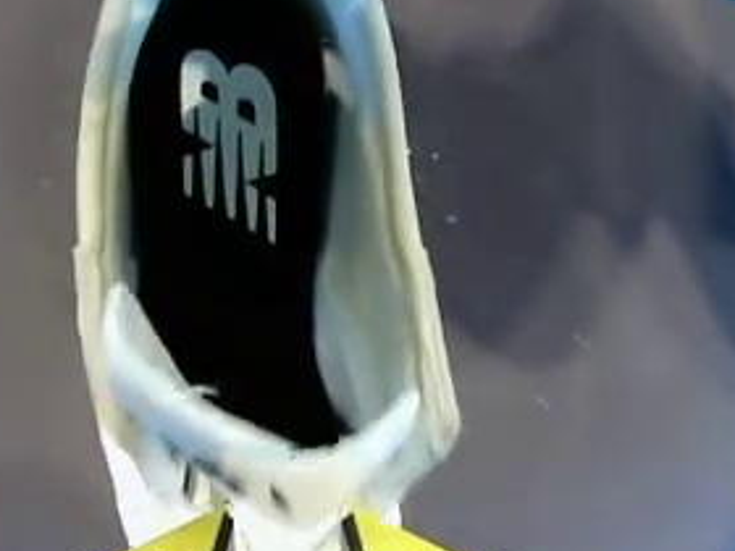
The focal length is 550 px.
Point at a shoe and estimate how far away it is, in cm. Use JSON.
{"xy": [269, 69], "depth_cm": 15.0}
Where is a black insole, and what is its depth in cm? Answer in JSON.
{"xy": [229, 108], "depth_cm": 15.4}
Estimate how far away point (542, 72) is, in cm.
19.8
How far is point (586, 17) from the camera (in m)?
0.193
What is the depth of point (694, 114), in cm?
21.0
